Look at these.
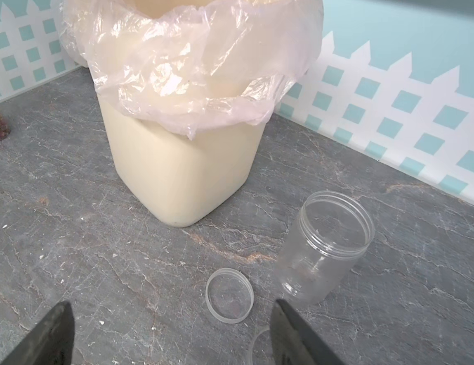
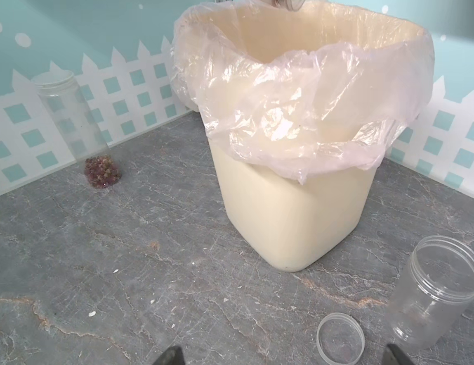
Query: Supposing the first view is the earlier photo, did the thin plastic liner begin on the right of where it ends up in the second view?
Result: no
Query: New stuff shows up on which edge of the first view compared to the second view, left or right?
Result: right
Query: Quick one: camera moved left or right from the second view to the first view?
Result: right
